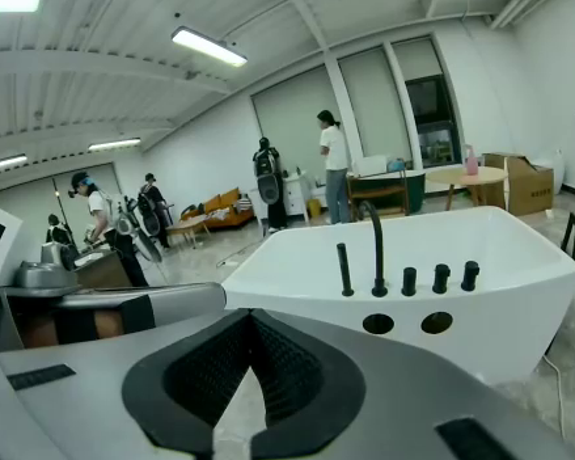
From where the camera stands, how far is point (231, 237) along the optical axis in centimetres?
328.8

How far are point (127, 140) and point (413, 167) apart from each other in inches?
209.65

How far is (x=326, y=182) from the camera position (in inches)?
98.17

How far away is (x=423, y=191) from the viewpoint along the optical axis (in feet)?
7.742

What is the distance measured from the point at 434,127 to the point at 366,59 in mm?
1520

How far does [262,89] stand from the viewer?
10.149ft

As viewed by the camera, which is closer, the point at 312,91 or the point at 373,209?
the point at 373,209

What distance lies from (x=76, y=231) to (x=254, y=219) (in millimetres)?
4243

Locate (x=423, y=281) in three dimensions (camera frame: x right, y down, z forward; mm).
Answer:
(463, 179, 621)

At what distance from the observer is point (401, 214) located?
2.243m

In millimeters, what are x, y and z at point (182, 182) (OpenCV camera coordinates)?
(-2631, -1167, 4446)

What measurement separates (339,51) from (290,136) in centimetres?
168.2

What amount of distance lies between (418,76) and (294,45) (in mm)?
2007

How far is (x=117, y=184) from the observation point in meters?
3.967

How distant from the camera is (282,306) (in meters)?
0.738

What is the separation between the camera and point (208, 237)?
11.729 feet

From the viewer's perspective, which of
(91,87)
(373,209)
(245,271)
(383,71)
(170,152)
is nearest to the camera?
(373,209)

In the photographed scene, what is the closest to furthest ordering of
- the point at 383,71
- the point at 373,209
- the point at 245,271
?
the point at 373,209 < the point at 245,271 < the point at 383,71

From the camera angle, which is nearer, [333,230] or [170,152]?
[333,230]

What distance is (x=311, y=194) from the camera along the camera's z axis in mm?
3517

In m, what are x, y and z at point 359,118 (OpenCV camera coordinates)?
(1.221, -1.766, 2.886)

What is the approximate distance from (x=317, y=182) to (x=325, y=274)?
292.4cm

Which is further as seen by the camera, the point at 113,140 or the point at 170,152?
the point at 170,152
